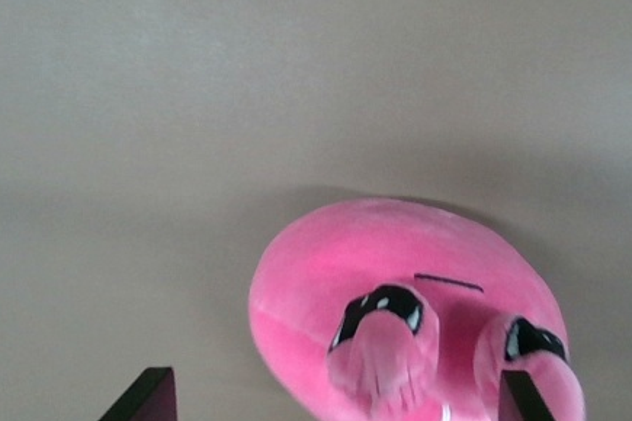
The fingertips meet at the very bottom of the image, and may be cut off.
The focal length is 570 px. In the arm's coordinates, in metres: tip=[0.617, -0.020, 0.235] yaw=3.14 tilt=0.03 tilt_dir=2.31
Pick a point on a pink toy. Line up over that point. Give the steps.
Pink toy: at (391, 308)
Where the gripper would land: (344, 316)
Error right in the picture ≈ 0.019 m
Error up in the picture ≈ 0.004 m
Picture right, in the arm's axes = (cos(yaw), sin(yaw)) = (cos(3.14), sin(3.14)) = (-1.000, 0.002)
Picture up, in the arm's axes = (-sin(yaw), cos(yaw)) = (-0.002, -1.000)
Move = error right * picture right + error up * picture up = 0.019 * (-1.000, 0.002) + 0.004 * (-0.002, -1.000) = (-0.019, -0.004) m
Goal = tip + move = (0.617, -0.020) + (-0.019, -0.004) = (0.598, -0.024) m
Length of the move = sqrt((-0.019)^2 + (-0.004)^2) = 0.019 m
Lined up already (within 0.02 m)? 0.019 < 0.02, so yes
